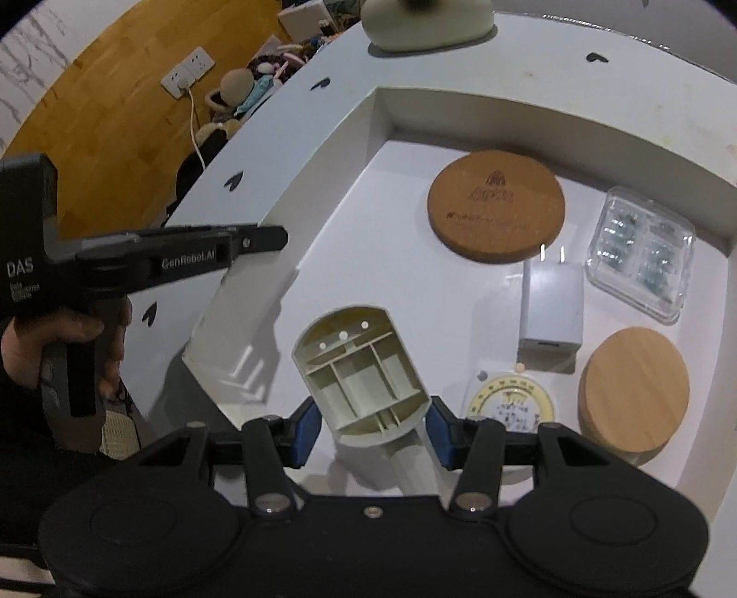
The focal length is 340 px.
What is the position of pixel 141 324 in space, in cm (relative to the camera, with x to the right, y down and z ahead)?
(-27.3, 0.7, 33.0)

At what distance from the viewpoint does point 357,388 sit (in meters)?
0.129

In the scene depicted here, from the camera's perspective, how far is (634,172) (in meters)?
0.171

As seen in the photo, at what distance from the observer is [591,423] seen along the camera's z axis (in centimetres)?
14.3

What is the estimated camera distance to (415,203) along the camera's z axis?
0.246m

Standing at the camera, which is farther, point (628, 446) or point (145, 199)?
point (145, 199)

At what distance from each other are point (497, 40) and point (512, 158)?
0.250 m

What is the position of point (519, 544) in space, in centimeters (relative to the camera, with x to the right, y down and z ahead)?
(2.3, 3.6, 4.2)

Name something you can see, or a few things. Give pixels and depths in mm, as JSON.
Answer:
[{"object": "cream holder", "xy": [363, 368], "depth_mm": 130}, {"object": "white box", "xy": [377, 192], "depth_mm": 264}, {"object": "tan cork coaster", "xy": [494, 212], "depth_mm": 210}]

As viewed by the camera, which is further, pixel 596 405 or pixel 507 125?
pixel 507 125

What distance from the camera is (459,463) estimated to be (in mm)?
95

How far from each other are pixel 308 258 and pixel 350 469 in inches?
6.32

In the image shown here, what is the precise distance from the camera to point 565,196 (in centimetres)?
20.3

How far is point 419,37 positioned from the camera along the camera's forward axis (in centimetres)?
31.3

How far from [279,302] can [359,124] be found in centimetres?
16.1

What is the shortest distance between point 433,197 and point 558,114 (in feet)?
0.366

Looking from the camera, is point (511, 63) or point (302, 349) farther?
point (511, 63)

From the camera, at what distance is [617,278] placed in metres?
0.173
